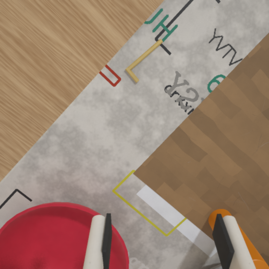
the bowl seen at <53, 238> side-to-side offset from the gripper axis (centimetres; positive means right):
-11
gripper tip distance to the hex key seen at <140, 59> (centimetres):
19
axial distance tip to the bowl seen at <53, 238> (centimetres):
13
